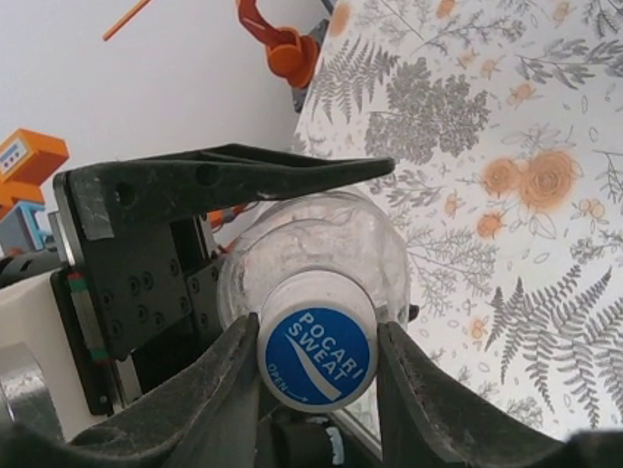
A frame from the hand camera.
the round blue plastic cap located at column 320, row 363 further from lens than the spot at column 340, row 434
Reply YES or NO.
NO.
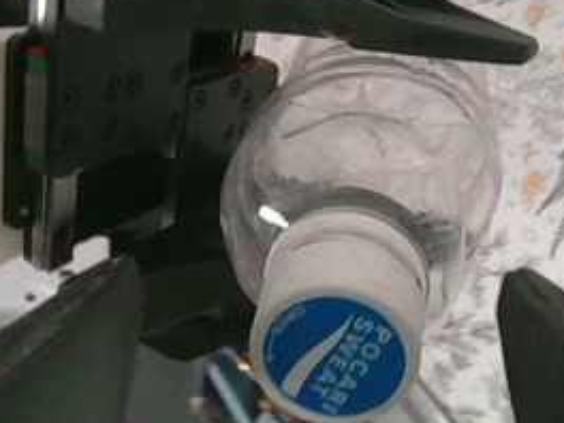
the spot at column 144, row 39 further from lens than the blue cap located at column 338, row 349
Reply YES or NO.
YES.
